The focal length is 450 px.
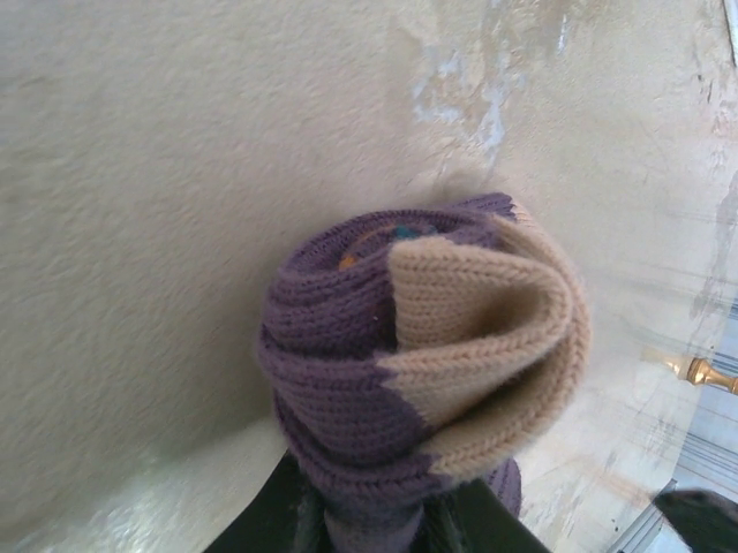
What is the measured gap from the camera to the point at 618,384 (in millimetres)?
291

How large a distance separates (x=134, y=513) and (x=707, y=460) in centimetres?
73.6

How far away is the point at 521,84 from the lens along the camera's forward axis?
13.4 centimetres

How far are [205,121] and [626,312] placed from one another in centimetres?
26.5

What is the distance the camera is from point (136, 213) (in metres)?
0.07

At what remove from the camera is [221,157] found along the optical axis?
0.263ft

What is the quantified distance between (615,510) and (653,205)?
11.64 inches

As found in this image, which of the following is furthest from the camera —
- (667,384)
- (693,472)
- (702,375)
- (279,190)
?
(693,472)

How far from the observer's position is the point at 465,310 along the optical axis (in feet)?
0.22

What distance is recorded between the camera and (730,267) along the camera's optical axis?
459 mm

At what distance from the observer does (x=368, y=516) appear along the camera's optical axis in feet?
0.22

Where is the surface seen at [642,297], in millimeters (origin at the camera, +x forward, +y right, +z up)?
(277, 173, -15)

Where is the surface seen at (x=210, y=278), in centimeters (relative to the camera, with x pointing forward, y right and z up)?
(8.4, -2.9, -0.1)

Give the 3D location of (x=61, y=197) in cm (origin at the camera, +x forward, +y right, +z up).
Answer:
(6.6, -4.5, 1.1)

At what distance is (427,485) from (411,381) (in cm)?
1.5

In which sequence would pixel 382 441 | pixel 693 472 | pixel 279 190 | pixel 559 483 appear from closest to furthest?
pixel 382 441
pixel 279 190
pixel 559 483
pixel 693 472

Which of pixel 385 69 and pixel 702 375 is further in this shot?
pixel 702 375

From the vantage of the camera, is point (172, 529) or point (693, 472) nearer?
point (172, 529)

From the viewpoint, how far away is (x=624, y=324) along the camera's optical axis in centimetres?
26.5

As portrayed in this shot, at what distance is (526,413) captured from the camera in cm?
6.5

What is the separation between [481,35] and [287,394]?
0.10m

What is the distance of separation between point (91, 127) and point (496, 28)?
0.10m
